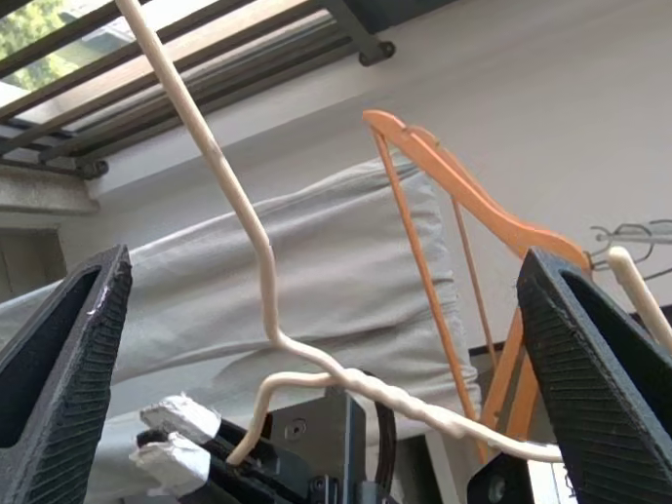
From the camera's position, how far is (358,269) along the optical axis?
0.920m

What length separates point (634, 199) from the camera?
1.334 metres

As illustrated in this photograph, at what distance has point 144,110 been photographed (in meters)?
1.464

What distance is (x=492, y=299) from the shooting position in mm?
1418

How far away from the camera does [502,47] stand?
1.365 meters

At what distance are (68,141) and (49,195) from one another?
158mm

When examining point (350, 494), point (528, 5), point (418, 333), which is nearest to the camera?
point (350, 494)

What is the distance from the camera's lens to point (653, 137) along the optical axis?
1.313 metres

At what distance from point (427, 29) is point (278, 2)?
35.3 cm

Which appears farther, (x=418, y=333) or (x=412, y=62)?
(x=412, y=62)

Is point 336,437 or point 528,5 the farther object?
point 528,5

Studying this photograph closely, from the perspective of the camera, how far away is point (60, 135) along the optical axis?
1479mm

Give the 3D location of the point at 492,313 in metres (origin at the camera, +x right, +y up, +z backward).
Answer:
(0.336, -0.138, -1.421)

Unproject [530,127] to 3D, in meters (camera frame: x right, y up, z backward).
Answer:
(0.394, 0.254, -1.371)

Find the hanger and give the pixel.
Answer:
(233,187)

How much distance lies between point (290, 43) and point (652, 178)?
769 millimetres

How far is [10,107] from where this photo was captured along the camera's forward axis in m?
1.164

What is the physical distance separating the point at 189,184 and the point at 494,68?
76.4 centimetres

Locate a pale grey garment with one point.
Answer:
(250, 266)
